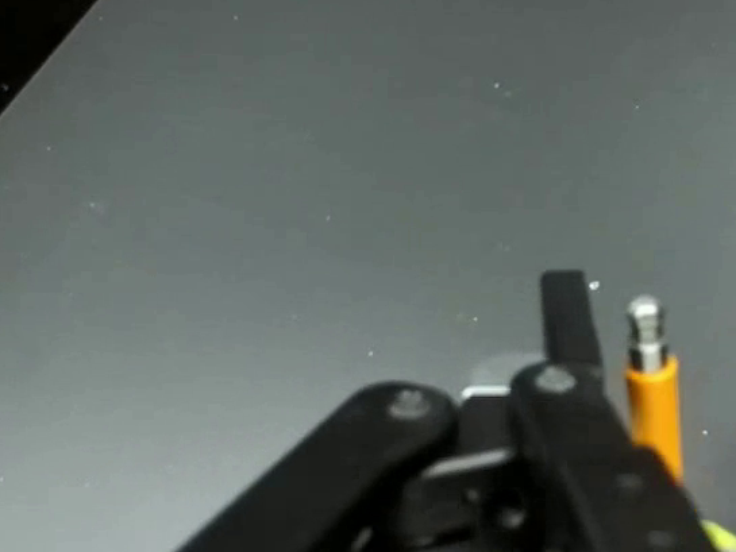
more remote of the spot at pixel x=643, y=149 and the spot at pixel x=577, y=491: the spot at pixel x=643, y=149
the spot at pixel x=540, y=108 depth (from camera): 30.9 cm
camera-to-spot at pixel x=193, y=61 distance: 35.0 cm
lens-to-spot at pixel x=268, y=240 distance: 32.0 cm
camera-to-spot at pixel x=131, y=491 distance: 30.5 cm
